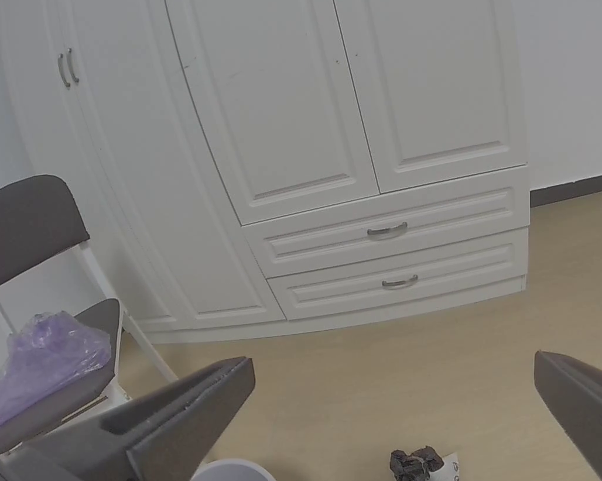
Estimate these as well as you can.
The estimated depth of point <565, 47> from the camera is 77 cm.
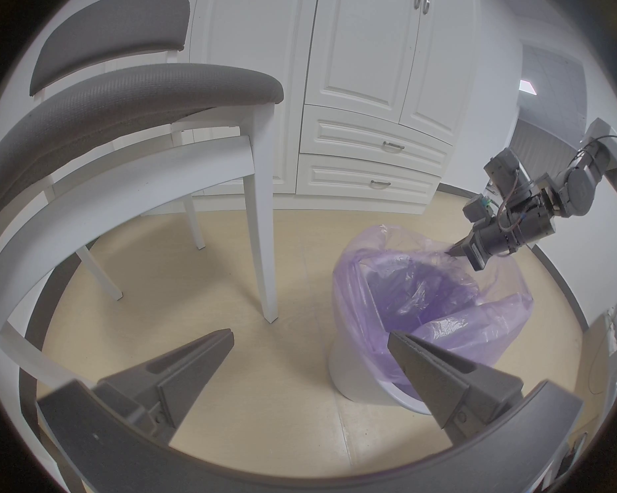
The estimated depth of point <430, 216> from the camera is 96 cm.
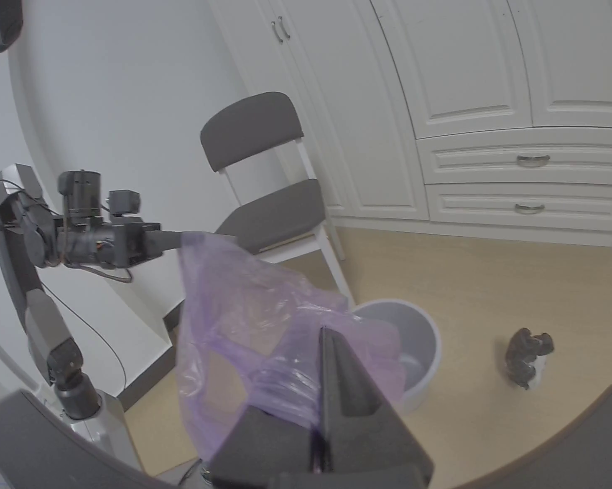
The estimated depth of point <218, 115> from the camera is 69 cm.
